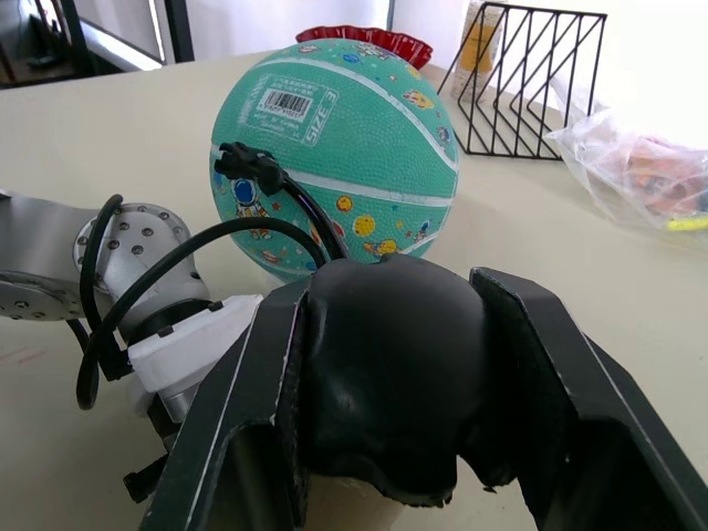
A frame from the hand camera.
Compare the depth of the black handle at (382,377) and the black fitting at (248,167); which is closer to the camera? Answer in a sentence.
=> Between the black handle at (382,377) and the black fitting at (248,167), the one more in the foreground is the black handle.
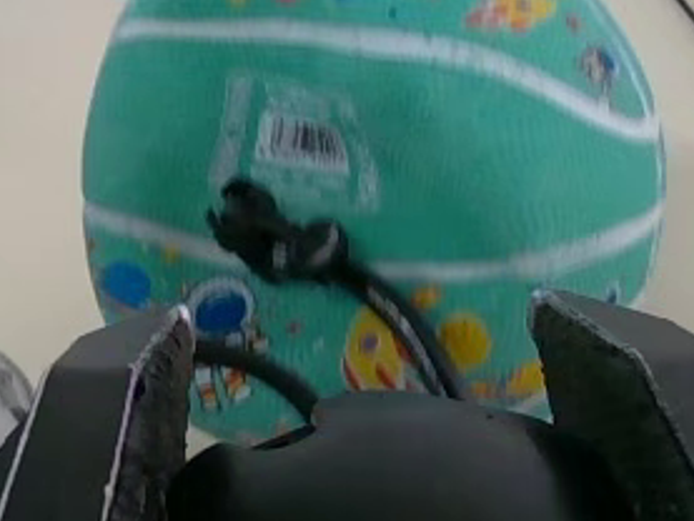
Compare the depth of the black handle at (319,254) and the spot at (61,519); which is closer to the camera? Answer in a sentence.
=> Between the black handle at (319,254) and the spot at (61,519), the one more in the foreground is the spot at (61,519).
